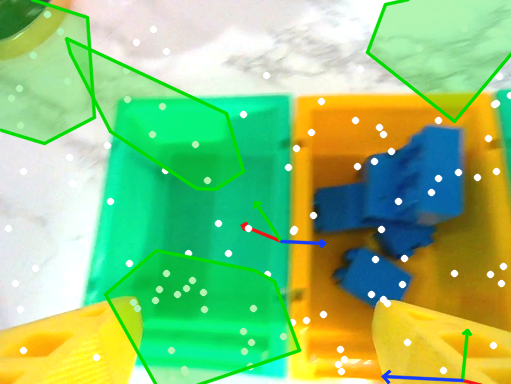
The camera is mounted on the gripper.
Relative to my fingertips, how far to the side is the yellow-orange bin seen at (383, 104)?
7.7 cm right
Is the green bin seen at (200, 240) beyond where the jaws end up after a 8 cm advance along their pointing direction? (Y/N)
Y
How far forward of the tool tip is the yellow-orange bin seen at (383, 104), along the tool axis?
13.0 cm
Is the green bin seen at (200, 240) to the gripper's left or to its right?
left
